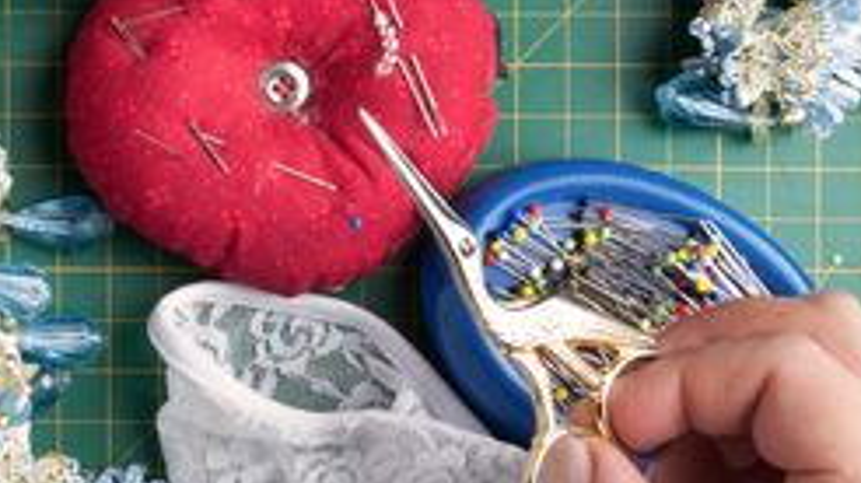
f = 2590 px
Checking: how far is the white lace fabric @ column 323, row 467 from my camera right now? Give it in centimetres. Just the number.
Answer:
58.2
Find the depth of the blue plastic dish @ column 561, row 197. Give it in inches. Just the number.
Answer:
23.1
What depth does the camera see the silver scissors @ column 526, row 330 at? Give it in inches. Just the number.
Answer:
20.6
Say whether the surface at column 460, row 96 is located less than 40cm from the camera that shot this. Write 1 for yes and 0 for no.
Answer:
0
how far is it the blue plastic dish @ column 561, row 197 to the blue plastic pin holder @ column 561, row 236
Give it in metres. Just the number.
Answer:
0.009
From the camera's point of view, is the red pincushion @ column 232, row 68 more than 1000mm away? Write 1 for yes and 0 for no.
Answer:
0
